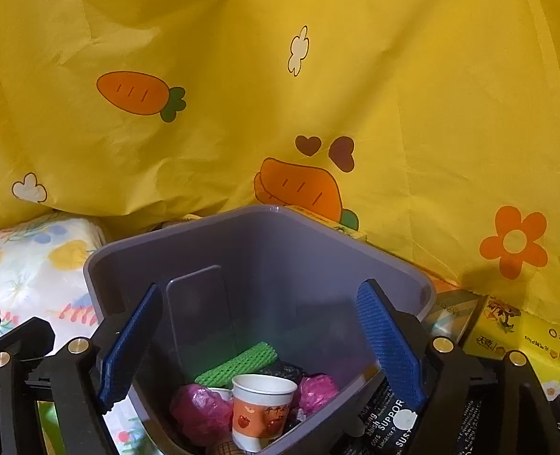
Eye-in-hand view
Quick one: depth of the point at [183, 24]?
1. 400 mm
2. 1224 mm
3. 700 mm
1
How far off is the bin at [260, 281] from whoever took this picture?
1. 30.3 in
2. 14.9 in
2
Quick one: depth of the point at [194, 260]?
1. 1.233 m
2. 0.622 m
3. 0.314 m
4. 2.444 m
3
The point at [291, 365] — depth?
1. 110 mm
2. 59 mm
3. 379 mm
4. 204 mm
3
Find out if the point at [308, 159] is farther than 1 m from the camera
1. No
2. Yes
1
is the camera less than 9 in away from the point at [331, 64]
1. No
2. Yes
1
